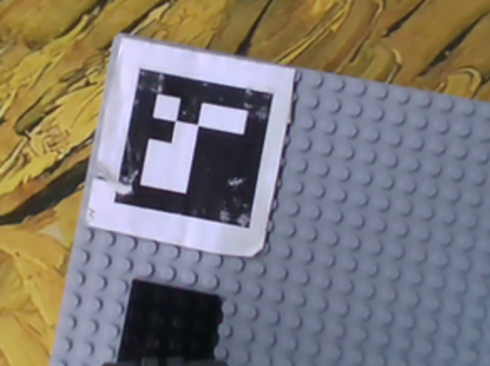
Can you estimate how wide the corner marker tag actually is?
about 2.6 inches
